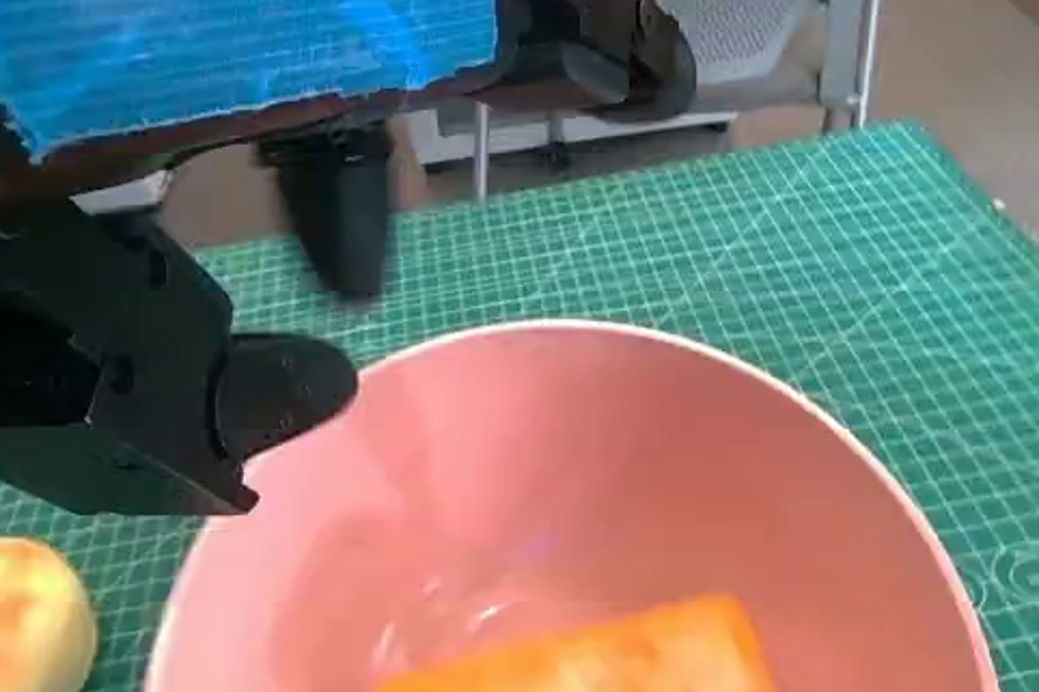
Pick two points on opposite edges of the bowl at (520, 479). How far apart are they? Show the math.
Actual size ≈ 18.7 cm
Edges: (203, 530), (930, 530)
Apparent size = 930 - 203 = 727 px
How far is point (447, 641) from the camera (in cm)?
27.8
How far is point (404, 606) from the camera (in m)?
0.276
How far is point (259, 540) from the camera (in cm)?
24.0
